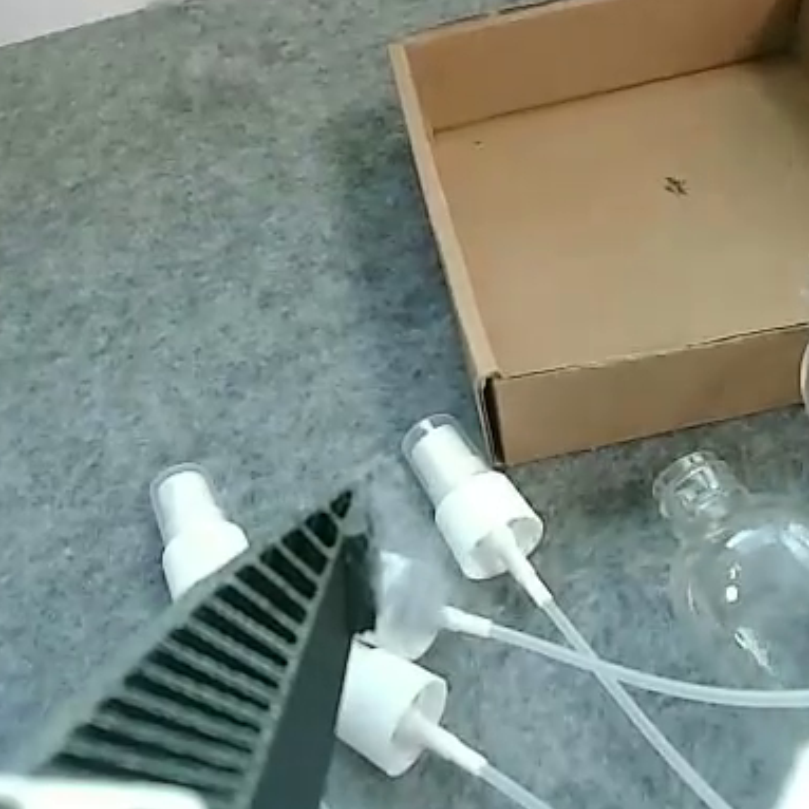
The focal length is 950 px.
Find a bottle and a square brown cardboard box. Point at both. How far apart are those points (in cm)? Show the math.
Bottle: at (761, 573), depth ≈ 23.0 cm
Square brown cardboard box: at (643, 155), depth ≈ 32.3 cm
Difference across the image ≈ 12.1 cm
Depth difference = 32.3 - 23.0 = 9.3 cm
Total distance = √(difference across the image² + depth difference²) = √(12.1² + 9.3²) = 15.3 cm
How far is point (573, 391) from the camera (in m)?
0.23
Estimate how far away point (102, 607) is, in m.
0.25
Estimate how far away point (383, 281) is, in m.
0.31
